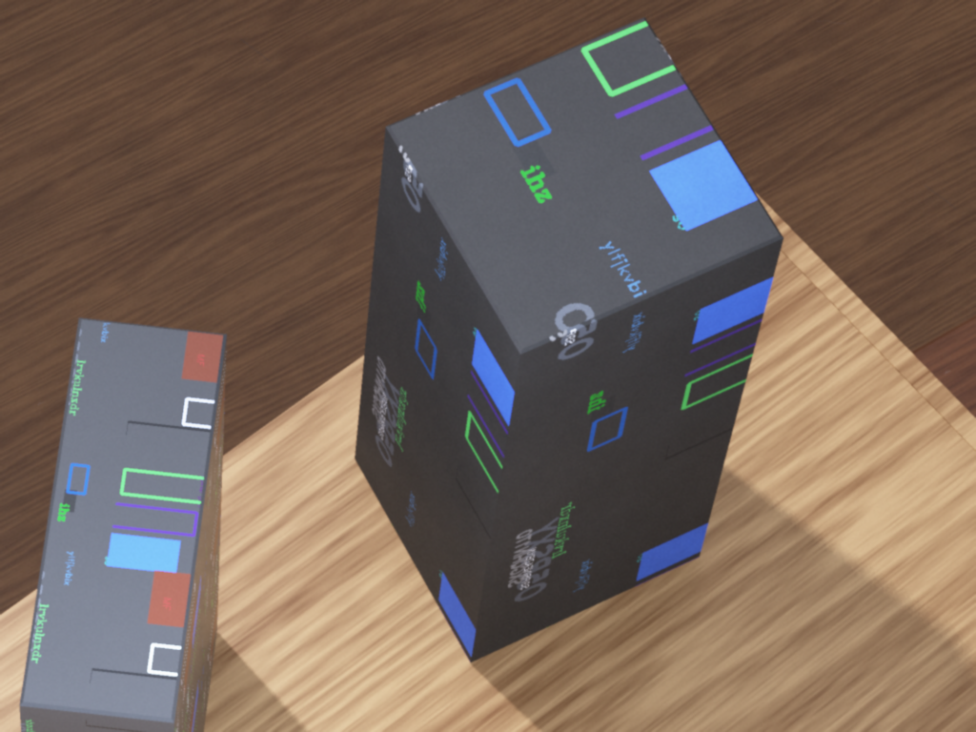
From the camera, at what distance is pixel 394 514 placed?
1.222m

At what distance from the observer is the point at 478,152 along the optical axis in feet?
3.513

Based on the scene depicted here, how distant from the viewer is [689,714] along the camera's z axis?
3.968 feet

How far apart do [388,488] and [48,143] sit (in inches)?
61.64

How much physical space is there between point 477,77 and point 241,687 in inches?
63.64

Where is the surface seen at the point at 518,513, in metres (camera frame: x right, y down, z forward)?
(0.008, 0.038, 1.133)

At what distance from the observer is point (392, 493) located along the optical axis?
1214 mm

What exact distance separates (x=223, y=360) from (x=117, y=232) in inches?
66.31

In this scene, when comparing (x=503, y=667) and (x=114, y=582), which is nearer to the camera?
(x=114, y=582)

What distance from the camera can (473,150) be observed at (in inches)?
42.16

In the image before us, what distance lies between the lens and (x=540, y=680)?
121.1 cm

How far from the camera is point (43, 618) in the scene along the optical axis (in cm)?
101.5

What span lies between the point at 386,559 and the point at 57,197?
1537 mm

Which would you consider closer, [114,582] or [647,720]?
[114,582]

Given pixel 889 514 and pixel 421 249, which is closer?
pixel 421 249

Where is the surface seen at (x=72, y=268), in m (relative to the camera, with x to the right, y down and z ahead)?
(-0.259, -0.061, 2.712)

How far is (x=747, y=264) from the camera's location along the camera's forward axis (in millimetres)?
1069
